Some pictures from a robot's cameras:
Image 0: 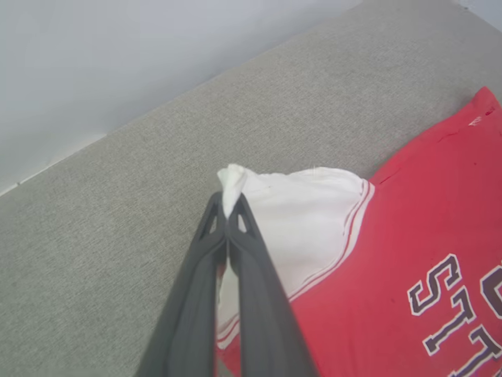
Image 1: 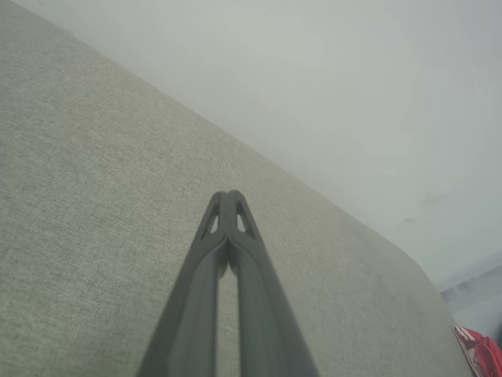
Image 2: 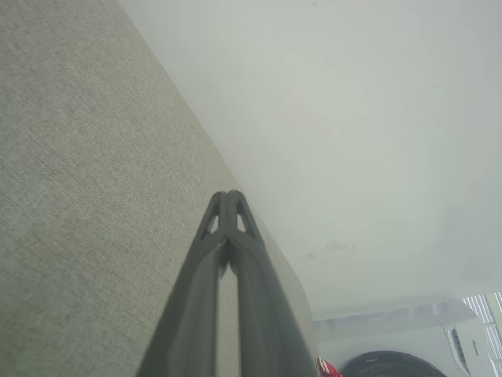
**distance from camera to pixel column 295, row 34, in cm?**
49

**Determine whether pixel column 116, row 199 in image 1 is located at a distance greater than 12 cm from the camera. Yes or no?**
yes

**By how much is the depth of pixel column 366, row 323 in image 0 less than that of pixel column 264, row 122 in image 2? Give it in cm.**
39

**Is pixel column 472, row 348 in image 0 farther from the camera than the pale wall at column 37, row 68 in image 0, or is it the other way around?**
pale wall at column 37, row 68 in image 0

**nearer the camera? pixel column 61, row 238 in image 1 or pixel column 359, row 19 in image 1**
pixel column 61, row 238 in image 1

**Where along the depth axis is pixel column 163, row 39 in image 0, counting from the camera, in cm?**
39

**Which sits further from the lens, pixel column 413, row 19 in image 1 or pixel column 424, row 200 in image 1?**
pixel column 424, row 200 in image 1

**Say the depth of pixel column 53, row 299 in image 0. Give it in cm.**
21

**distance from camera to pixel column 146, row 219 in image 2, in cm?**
21

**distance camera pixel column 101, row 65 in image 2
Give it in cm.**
22

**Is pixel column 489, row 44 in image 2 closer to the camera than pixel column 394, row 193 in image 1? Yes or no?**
yes

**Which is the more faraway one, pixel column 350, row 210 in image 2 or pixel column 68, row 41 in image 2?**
pixel column 350, row 210 in image 2

